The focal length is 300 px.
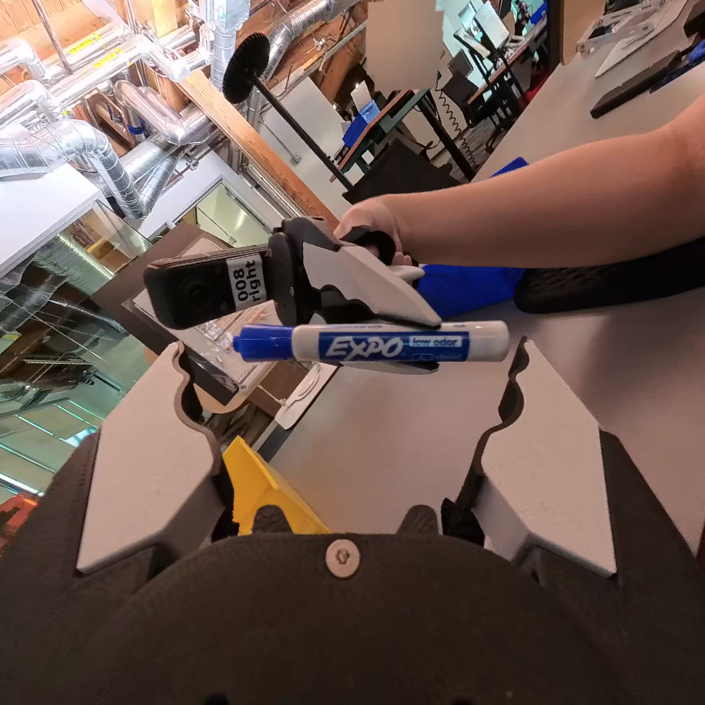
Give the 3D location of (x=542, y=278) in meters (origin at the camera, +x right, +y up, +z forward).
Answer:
(0.218, 0.085, 0.340)

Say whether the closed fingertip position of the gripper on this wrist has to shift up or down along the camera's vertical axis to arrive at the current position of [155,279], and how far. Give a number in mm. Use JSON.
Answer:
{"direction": "up", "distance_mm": 30}

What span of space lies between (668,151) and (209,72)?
4.35m

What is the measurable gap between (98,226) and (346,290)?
3.90 m

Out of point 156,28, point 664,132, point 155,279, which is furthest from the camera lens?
point 156,28

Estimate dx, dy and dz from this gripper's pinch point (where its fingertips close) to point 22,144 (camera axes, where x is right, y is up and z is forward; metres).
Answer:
(-2.232, 1.392, 1.847)

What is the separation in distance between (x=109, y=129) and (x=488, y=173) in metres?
4.33

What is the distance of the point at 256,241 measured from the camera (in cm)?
468.5

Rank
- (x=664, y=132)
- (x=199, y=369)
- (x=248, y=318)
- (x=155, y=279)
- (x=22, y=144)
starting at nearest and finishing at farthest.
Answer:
(x=155, y=279), (x=664, y=132), (x=199, y=369), (x=248, y=318), (x=22, y=144)

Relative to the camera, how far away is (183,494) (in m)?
0.06

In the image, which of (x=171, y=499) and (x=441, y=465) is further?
(x=441, y=465)

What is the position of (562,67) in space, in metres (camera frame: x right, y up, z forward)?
(0.909, 1.231, 1.279)

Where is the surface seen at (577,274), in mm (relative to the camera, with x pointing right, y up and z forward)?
(230, 80, 303)

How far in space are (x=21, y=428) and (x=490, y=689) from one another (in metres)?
7.55

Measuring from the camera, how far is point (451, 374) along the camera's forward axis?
1.230 ft

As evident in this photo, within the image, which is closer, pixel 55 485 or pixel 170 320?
pixel 55 485

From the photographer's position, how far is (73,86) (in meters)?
2.12

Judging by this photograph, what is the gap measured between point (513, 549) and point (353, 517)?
309mm

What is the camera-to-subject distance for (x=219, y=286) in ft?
0.68

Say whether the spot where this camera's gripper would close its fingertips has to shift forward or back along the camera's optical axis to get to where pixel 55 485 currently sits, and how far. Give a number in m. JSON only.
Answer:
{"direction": "back", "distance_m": 0.087}

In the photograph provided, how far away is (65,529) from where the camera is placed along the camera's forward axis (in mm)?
58

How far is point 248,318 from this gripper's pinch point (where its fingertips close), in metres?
0.55

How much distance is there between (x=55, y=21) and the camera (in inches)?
89.13

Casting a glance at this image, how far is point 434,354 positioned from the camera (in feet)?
0.40

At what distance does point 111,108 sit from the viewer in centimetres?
284.5

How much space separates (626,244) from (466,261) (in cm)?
11.9

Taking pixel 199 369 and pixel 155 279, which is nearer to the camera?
pixel 155 279
